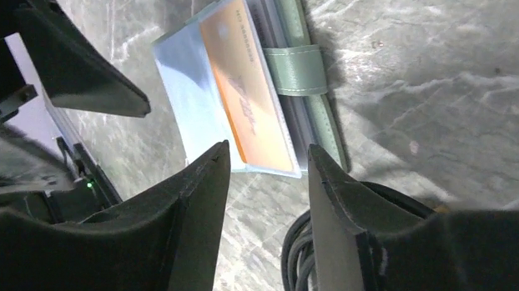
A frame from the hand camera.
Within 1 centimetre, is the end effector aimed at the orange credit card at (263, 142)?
Nope.
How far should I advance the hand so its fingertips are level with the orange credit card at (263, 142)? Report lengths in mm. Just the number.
25
